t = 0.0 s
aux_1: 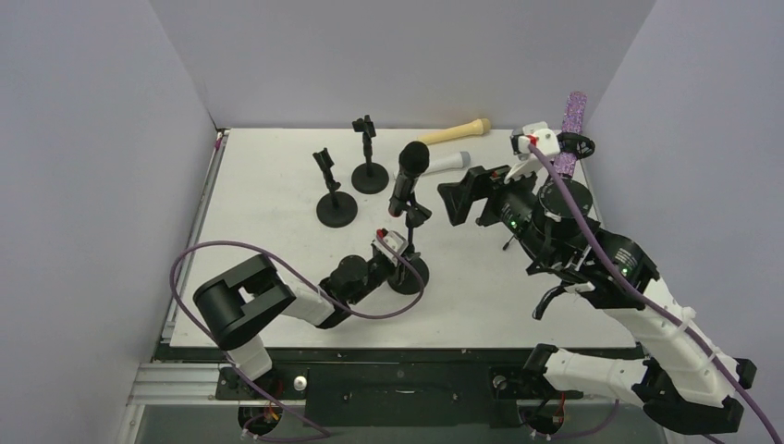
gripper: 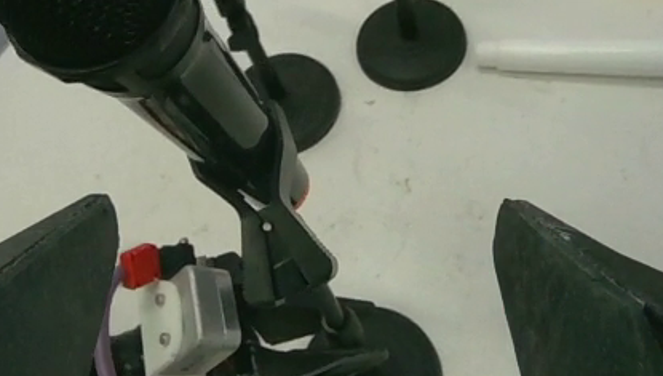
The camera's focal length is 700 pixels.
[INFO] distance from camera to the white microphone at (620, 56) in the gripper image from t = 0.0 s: 61 centimeters.
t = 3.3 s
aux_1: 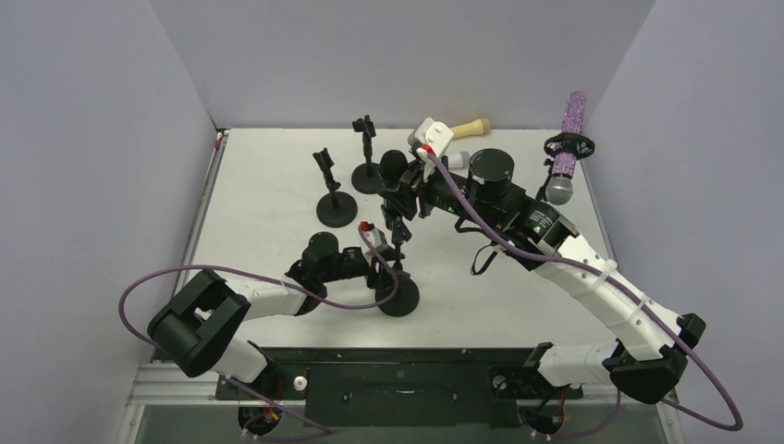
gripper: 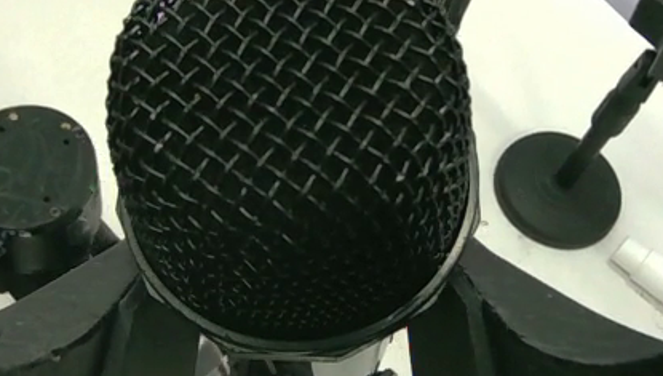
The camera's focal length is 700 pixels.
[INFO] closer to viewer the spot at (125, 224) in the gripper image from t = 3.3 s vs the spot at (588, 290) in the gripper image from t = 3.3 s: The spot at (125, 224) in the gripper image from t = 3.3 s.
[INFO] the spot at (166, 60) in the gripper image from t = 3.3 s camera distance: 9 centimeters.
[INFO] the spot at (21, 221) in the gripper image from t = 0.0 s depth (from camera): 70 centimeters.
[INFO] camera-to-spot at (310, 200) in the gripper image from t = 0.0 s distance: 64 centimeters.
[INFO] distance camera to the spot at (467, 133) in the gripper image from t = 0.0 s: 64 centimeters.
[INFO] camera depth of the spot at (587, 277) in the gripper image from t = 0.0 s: 10 centimeters.
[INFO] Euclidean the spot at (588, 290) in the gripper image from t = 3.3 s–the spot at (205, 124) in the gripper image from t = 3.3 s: 55 centimeters.
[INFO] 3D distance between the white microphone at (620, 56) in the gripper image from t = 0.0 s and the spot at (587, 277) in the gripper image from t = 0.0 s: 57 centimeters.
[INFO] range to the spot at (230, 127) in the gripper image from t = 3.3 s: 8 centimeters.
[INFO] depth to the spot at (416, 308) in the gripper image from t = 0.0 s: 58 centimeters.
